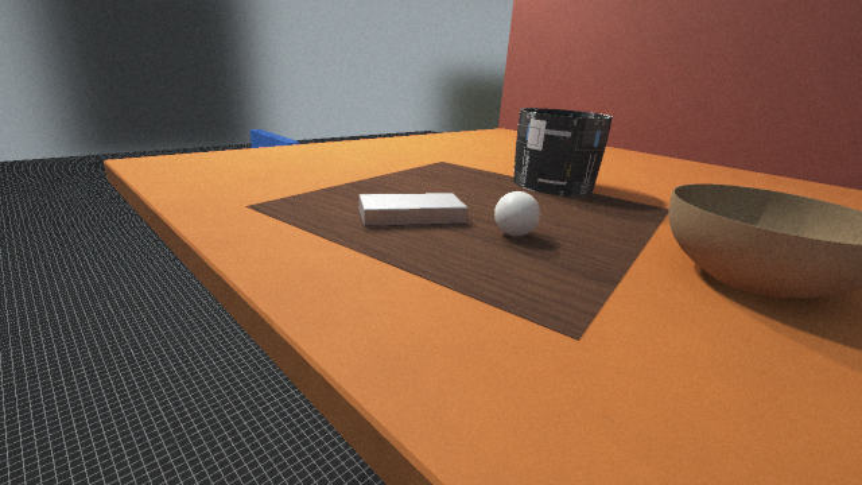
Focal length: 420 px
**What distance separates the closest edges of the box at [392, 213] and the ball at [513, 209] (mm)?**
28

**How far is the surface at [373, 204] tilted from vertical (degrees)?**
88

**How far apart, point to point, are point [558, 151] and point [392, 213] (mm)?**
233

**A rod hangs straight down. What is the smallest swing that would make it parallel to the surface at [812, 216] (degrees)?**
8

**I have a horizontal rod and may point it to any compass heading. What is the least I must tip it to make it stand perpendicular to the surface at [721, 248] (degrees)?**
18

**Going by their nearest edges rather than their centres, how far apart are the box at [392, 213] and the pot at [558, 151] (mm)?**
138

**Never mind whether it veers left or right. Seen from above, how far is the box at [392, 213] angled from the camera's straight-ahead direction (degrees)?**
74

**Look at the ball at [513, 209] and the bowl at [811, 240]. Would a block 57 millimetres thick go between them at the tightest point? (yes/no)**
Yes

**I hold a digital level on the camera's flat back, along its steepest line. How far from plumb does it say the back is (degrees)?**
23

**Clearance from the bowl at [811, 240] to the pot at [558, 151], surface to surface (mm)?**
152

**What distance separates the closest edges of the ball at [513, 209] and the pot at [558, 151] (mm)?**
142

